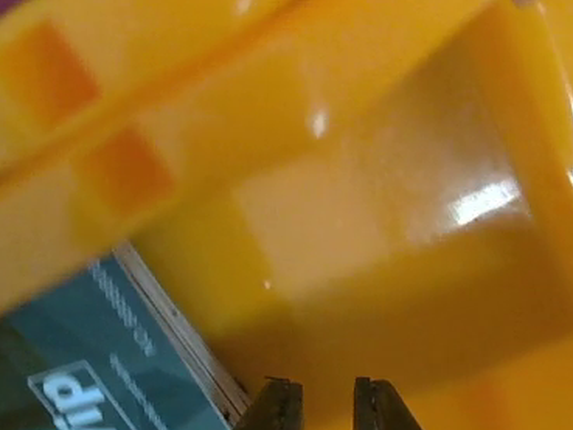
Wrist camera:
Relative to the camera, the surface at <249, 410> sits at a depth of 8.1 cm.
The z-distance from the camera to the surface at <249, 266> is 15.0 cm.
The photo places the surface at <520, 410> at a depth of 14.0 cm.
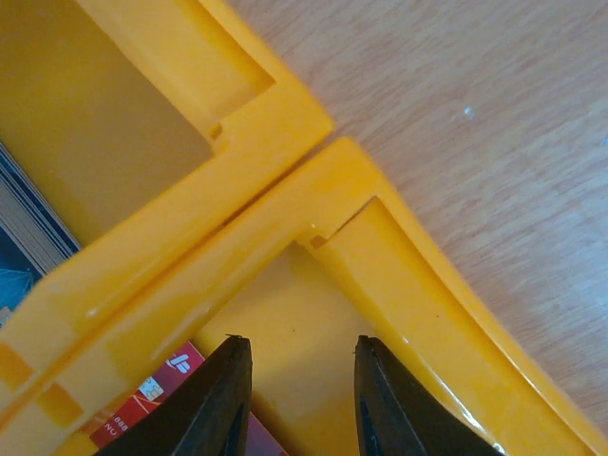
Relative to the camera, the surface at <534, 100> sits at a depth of 10.3 cm.
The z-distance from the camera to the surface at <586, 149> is 10.4 cm.
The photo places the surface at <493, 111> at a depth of 10.6 cm.
